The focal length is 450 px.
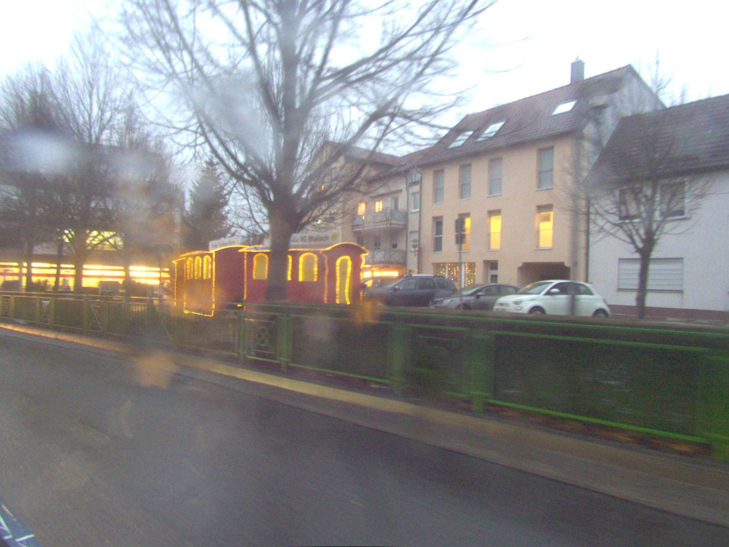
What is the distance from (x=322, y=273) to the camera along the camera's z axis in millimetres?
11170

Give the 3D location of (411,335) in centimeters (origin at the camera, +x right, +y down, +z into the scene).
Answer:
(56, 71, 540)

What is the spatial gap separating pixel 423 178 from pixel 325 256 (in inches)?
782

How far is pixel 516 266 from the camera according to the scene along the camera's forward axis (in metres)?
24.5

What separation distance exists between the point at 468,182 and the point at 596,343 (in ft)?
79.5

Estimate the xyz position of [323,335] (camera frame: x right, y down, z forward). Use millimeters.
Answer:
(-567, 827, 6225)

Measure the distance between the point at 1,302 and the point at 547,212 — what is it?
2343 cm

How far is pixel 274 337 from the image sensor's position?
272 inches

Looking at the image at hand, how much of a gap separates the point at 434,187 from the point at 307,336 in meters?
24.0

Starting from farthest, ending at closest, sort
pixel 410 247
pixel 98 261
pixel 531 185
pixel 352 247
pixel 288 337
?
pixel 98 261 > pixel 410 247 > pixel 531 185 > pixel 352 247 > pixel 288 337

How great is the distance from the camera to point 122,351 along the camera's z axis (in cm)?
884

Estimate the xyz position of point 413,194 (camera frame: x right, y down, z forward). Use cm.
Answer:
(354, -553, 3288)

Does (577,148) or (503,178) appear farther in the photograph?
(503,178)

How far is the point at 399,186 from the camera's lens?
111ft

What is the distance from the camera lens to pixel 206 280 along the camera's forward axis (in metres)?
13.6

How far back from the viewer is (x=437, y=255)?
2842cm

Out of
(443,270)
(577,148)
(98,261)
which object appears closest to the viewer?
(577,148)

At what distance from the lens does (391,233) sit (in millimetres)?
34484

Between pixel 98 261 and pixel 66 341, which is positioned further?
pixel 98 261

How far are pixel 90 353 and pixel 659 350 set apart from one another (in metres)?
9.16

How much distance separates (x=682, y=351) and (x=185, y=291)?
14314 millimetres

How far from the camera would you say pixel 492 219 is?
26.4 m

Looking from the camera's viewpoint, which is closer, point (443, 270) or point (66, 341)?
point (66, 341)
